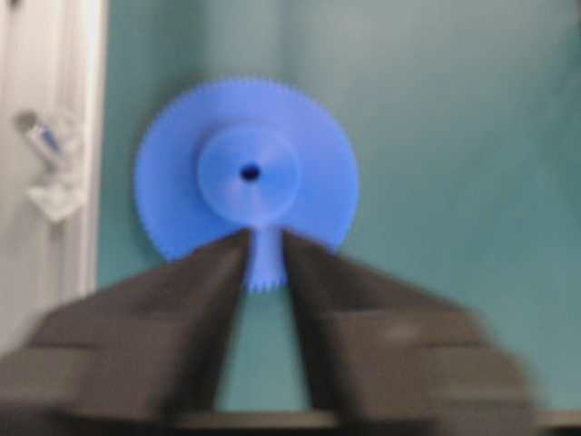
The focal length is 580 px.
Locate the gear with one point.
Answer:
(246, 173)

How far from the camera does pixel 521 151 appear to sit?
35.6cm

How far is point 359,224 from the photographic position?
1.071ft

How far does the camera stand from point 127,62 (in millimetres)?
331

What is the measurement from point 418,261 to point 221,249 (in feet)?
0.680

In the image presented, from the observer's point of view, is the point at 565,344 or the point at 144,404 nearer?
the point at 144,404

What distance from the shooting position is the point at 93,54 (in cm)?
32.3

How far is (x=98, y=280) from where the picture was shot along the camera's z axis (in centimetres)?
29.9

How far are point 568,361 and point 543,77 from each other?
0.178m

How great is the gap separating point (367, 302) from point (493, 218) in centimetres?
26.3

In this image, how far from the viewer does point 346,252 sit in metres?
0.319

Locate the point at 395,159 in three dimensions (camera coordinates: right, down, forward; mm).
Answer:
(69, -33, 347)

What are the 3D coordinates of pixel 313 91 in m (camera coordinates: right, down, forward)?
(0.020, -0.073, 0.345)

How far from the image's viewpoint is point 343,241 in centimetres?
32.0

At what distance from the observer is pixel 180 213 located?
11.73 inches
